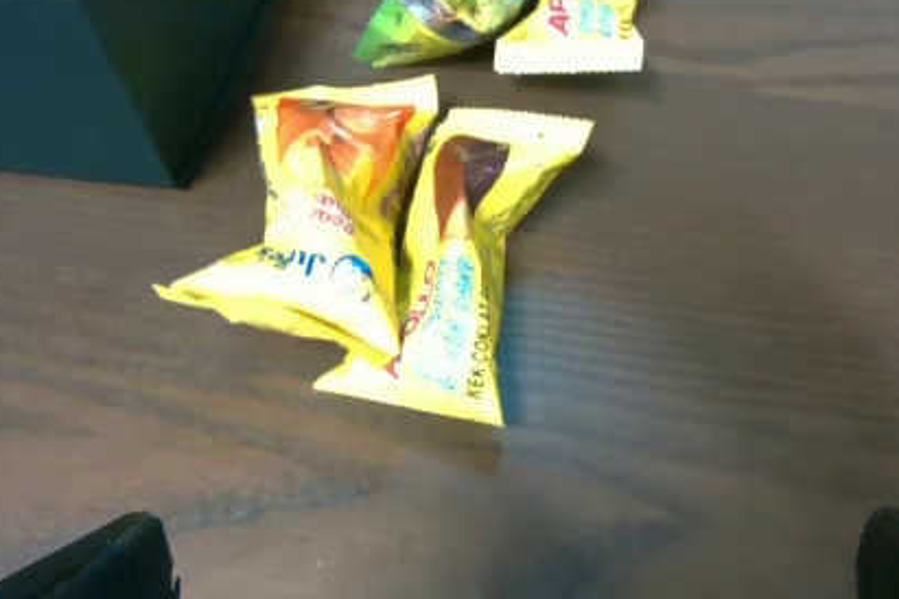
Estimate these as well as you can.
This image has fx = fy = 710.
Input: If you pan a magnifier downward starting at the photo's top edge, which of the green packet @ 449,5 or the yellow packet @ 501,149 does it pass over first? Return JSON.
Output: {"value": "the green packet"}
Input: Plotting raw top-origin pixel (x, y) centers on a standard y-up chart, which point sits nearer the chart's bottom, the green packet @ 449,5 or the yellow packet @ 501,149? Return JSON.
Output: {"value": "the green packet"}
